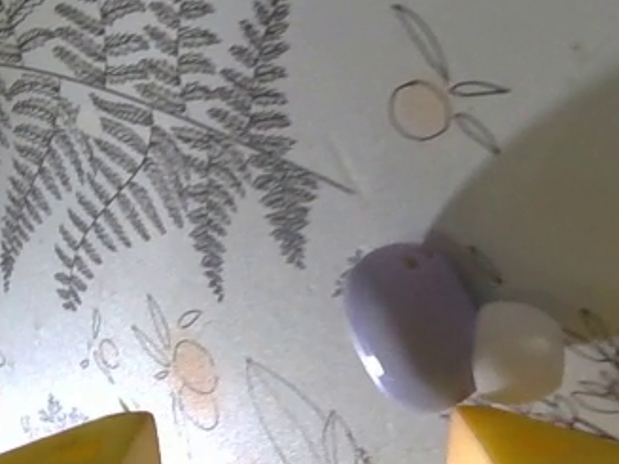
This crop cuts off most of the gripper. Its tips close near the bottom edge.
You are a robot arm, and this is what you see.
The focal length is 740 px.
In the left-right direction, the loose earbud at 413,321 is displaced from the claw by 14 millimeters right.
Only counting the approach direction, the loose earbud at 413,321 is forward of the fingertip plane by 8 millimeters.
